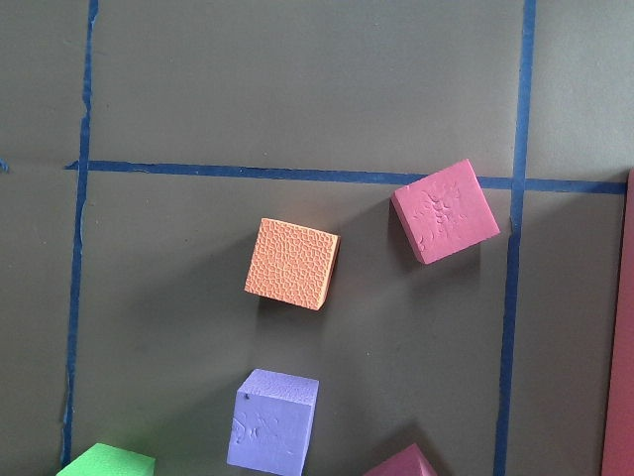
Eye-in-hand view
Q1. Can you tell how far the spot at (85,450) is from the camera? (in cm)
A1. I'd estimate 44 cm.

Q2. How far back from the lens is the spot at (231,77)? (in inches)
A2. I'd estimate 17 in.

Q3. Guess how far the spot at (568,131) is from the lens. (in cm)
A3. Roughly 39 cm from the viewpoint.

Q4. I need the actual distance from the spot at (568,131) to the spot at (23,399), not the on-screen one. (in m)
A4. About 0.56 m.

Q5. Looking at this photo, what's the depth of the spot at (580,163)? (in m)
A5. Its depth is about 0.39 m.

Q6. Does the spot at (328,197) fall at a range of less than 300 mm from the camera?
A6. Nope

